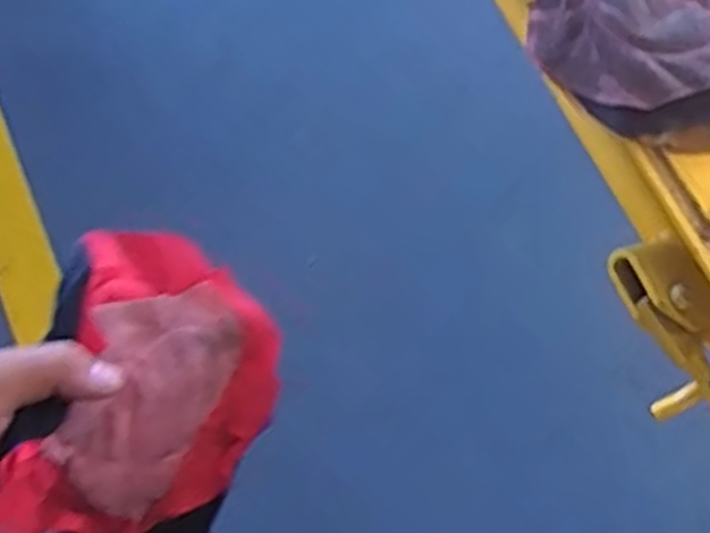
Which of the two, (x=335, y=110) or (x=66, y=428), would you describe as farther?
(x=335, y=110)

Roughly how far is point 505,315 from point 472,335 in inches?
2.46

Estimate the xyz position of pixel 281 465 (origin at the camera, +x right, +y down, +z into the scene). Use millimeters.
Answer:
(-115, 318, 1464)

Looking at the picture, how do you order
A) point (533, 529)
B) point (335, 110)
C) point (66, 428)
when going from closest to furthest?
point (66, 428) < point (533, 529) < point (335, 110)

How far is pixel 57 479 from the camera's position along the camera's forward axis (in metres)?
0.456

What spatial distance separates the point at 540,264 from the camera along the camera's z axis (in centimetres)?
146.3

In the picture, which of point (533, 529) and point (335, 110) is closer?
point (533, 529)

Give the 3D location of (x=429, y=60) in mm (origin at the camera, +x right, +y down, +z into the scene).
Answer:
(154, -425, 1842)

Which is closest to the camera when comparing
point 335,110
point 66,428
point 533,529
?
point 66,428

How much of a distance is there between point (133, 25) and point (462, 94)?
0.803 m

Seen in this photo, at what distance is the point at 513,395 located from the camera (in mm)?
1439

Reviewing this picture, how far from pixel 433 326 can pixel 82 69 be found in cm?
110.5

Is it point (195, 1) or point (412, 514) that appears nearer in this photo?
point (412, 514)

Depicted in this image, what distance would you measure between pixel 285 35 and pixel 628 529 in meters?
1.254

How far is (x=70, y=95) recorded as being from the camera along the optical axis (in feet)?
6.840

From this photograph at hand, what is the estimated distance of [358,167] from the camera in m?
1.814

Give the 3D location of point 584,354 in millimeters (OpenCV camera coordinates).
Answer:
(368, 141, 1423)

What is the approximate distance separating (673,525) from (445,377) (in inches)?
17.19

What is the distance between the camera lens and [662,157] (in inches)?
18.24

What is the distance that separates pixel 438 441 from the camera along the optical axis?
4.742 feet

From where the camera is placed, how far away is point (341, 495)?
1.455 meters

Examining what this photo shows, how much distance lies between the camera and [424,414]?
145.2 centimetres

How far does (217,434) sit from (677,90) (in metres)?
0.307
